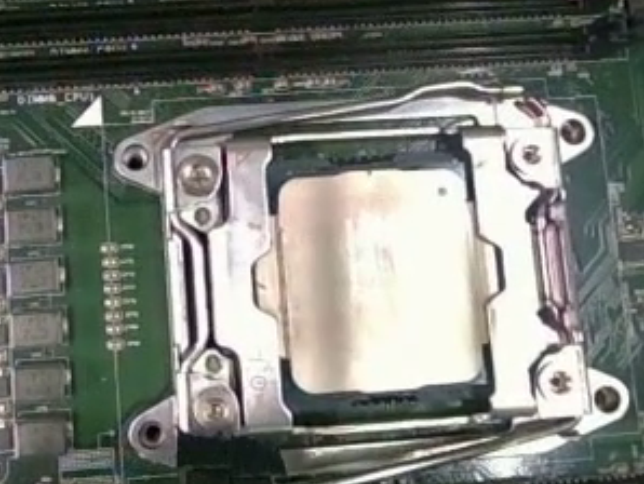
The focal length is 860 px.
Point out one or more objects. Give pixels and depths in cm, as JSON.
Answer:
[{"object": "green motherboard", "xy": [27, 266], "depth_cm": 16.6}, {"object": "cpu", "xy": [377, 266], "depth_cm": 18.0}]

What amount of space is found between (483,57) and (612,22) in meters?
0.027

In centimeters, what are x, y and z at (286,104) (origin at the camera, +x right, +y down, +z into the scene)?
(-0.8, -3.0, 18.4)

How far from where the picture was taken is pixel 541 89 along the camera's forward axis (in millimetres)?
197

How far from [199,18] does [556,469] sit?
0.396ft

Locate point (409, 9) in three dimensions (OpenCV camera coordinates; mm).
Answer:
(19, -51, 190)

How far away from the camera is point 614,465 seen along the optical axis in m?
0.197

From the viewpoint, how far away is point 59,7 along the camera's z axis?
173mm

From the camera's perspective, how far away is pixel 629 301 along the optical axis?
200mm

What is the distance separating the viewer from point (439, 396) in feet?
0.606

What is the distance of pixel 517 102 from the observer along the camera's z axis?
19.4 cm

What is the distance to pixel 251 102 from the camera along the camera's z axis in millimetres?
183

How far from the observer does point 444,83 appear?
7.55 inches

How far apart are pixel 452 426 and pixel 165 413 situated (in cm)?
5.8
